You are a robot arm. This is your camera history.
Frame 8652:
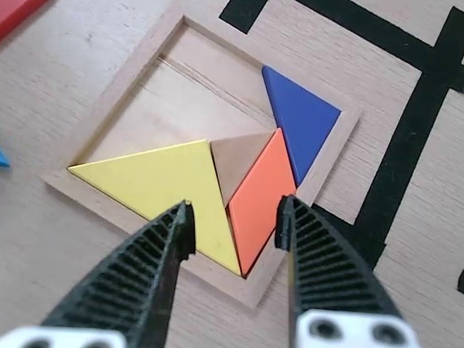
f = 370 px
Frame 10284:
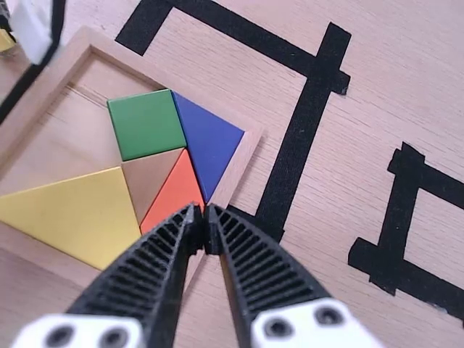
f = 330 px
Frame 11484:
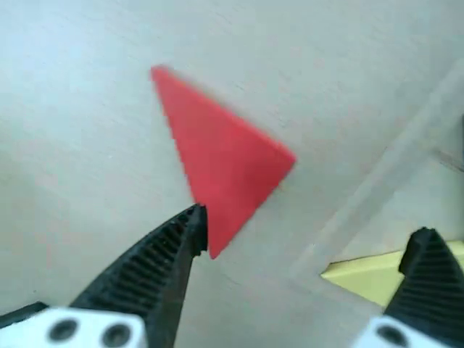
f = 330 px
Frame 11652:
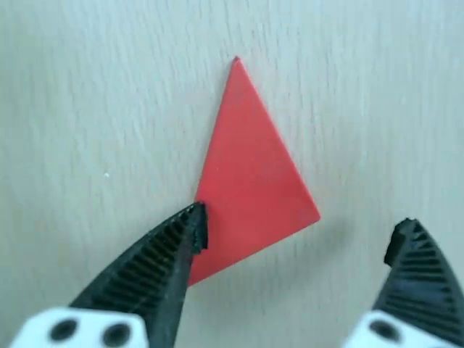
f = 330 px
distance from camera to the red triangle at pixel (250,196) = 0.129 metres
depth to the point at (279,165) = 0.128 metres
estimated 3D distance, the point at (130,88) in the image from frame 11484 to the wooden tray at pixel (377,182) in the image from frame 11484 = 0.119 metres
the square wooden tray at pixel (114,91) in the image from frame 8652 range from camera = 0.193 metres
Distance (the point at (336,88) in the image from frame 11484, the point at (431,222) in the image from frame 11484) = 0.083 metres
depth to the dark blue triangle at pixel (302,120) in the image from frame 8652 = 0.197 metres
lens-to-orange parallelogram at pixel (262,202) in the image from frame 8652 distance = 0.185 metres
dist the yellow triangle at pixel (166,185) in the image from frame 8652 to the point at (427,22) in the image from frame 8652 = 0.186 metres
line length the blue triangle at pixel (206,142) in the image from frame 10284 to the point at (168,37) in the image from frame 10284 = 0.075 metres
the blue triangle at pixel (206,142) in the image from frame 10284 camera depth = 0.187 metres
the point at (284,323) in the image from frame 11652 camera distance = 0.155 metres
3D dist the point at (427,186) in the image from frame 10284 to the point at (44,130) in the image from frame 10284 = 0.238 metres
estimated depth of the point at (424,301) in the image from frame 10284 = 0.200 metres
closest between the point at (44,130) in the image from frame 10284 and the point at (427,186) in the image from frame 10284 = the point at (44,130) in the image from frame 10284
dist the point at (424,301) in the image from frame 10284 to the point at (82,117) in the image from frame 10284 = 0.227 metres
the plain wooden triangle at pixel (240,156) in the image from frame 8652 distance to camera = 0.188 metres
